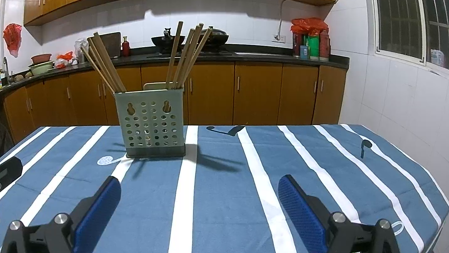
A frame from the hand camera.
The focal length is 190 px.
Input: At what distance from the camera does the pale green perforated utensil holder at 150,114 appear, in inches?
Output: 14.2 in
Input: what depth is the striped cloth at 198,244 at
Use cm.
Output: 20.8 cm
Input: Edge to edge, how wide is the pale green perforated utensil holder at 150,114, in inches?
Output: 5.1 in
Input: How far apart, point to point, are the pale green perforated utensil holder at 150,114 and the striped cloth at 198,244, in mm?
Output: 247 mm
